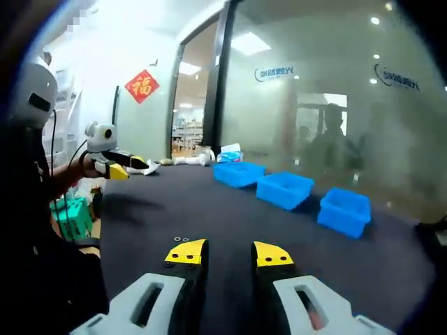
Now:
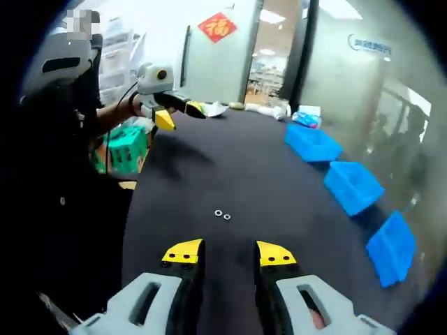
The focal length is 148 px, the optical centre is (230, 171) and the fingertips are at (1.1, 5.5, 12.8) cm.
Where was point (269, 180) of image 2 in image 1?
[211, 208]
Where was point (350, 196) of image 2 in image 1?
[285, 197]
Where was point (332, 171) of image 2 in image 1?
[261, 184]
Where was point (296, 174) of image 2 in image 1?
[233, 199]
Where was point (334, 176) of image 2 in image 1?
[264, 187]
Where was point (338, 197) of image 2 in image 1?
[274, 202]
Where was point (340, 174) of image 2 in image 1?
[269, 184]
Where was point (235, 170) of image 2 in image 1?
[182, 208]
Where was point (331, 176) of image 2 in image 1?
[261, 189]
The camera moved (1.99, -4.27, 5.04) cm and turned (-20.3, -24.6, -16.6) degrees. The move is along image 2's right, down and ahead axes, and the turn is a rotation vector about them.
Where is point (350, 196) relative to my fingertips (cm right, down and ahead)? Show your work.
In image 1: (285, 197)
Lens distortion: too large to triangulate
Depth by eye ~ 21.4 cm
Right of the camera ~ 23.2 cm
Down from the camera ~ 4.7 cm
Offset = (right, down, depth) - fingertips = (23.2, 4.7, 21.4) - (1.1, 5.5, 12.8) = (22.1, -0.8, 8.6) cm
Between the fingers? no
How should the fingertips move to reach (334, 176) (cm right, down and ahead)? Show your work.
In image 1: (264, 187)
Lens distortion: noticeable, but triangulation still works here
Without the rotation = (264, 187) rotated by (20.3, 24.6, 16.6) degrees = (345, 154)
Disparity in y = 154 - 176 = -22 px
Pixels from centre = 154 - 171 = -17 px
Depth = (focal length * move down - pixels from centre * move ahead) / disparity = (148 * (-4.27) - (-17) * 5.04) / (-22) = (-631.96 - (-85.68)) / (-22) = -546.28 / (-22) = 24.8 cm
Right of the camera ~ 21.4 cm
Down from the camera ~ 0.9 cm
Offset = (right, down, depth) - fingertips = (21.4, 0.9, 24.8) - (1.1, 5.5, 12.8) = (20.3, -4.6, 12.0) cm
Between the fingers? no
